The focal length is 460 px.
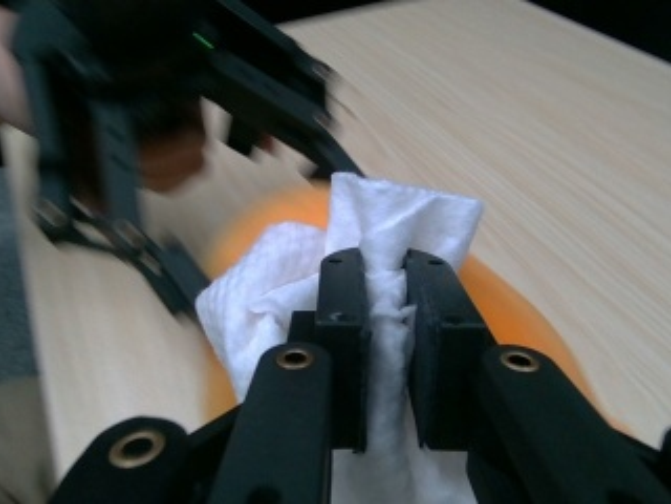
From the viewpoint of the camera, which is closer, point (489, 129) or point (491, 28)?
point (489, 129)

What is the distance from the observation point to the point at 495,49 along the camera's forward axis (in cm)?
48.1

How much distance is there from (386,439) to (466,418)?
0.053 feet

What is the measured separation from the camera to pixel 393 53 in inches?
18.52

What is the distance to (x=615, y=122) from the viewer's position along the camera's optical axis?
0.387m

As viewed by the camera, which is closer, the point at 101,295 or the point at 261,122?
the point at 261,122

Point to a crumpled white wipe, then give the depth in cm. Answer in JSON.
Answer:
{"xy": [395, 223], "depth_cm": 11.5}

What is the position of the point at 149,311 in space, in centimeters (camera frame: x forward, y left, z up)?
(25.2, 10.3, -3.3)

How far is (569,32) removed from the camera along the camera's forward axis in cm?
51.4

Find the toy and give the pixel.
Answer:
[508,305]

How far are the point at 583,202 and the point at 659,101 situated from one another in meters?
0.184

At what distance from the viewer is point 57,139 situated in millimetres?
138

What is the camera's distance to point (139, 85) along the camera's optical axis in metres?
0.156

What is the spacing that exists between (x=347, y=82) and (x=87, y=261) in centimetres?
27.5

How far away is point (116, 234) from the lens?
138 mm

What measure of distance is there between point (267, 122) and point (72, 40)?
68 millimetres

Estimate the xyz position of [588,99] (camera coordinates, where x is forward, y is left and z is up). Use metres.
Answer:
(0.412, -0.230, 0.138)

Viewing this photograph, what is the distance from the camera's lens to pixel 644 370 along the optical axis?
9.09 inches
